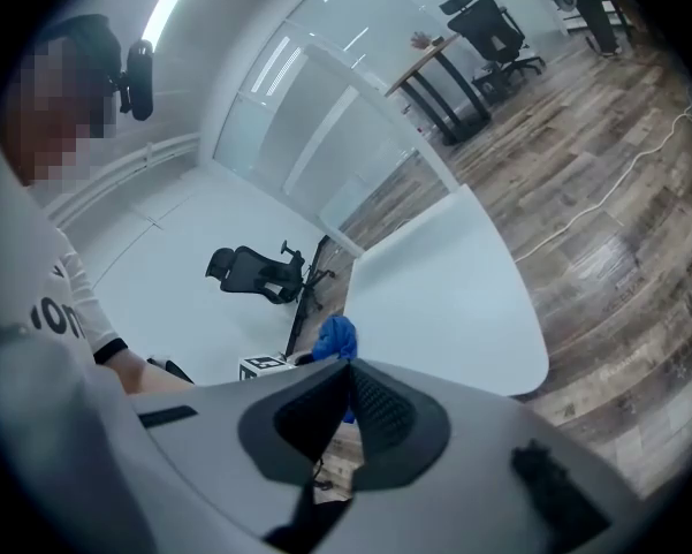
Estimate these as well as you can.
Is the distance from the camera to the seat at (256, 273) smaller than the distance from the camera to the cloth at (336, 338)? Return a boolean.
False

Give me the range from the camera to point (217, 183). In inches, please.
84.1 inches

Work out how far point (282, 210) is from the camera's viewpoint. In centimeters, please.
270.5 centimeters

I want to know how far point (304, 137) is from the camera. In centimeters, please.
32.0 centimeters

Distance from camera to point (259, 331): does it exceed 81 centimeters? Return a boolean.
True

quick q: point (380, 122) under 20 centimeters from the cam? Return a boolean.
False

